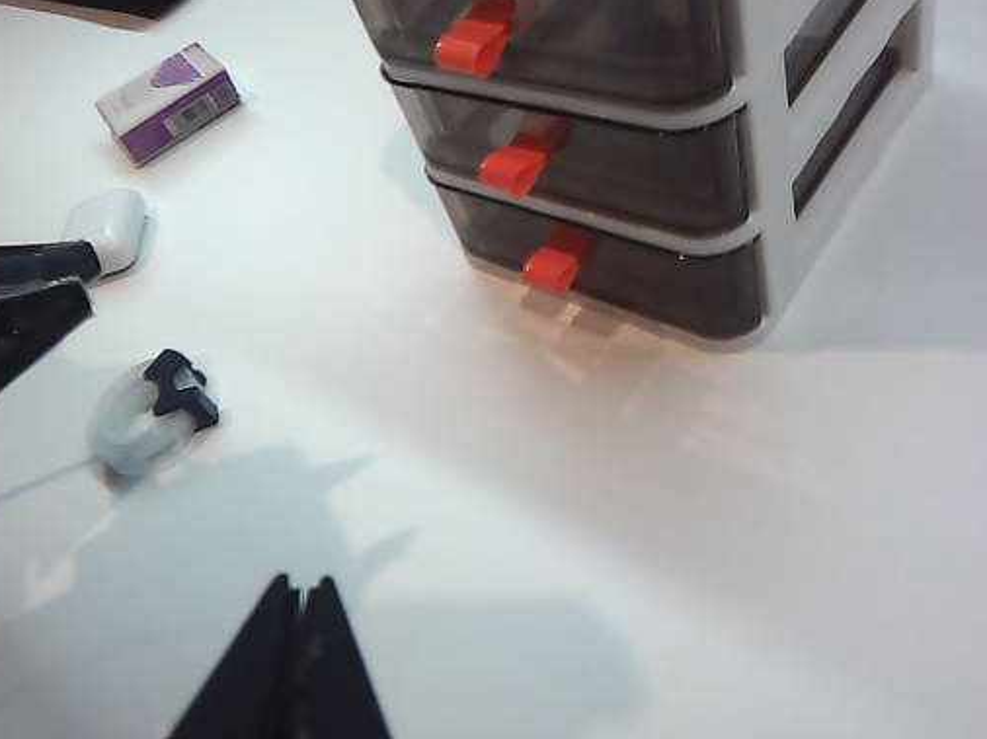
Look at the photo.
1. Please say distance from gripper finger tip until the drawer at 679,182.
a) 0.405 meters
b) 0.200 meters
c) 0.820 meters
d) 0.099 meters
b
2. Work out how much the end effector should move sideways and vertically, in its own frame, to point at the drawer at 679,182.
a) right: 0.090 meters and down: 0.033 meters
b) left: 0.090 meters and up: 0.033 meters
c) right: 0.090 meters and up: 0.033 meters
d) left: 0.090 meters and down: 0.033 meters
a
